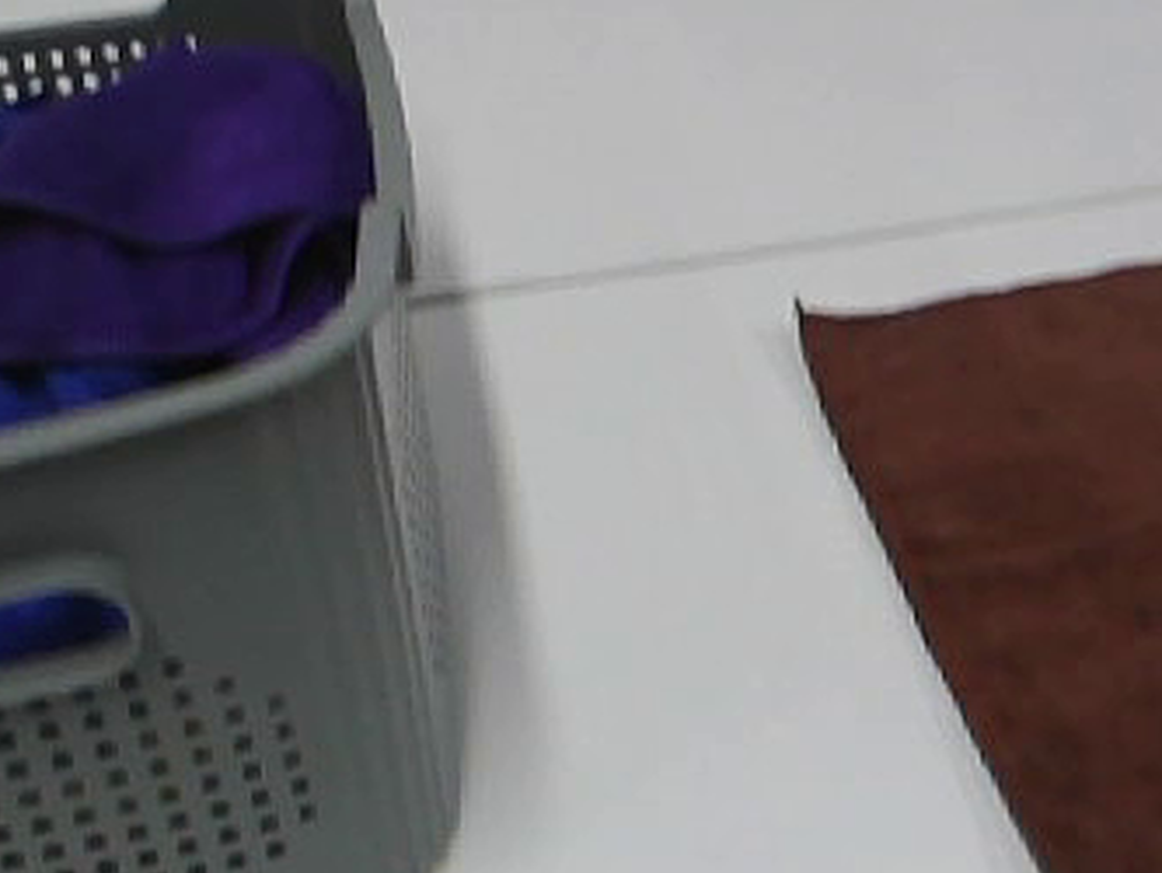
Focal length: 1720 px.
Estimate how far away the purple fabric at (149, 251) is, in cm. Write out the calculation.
True size: about 9.8 cm
Endpoints: (143, 66), (154, 360)
Apparent size = sqrt((154 - 143)^2 + (360 - 66)^2) = 294 px
Distance from the camera = focal length * true size / apparent size = 1720 * 9.8 / 294 = 57.3 cm
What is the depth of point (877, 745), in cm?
52.8
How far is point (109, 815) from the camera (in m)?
0.421
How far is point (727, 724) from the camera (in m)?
0.539
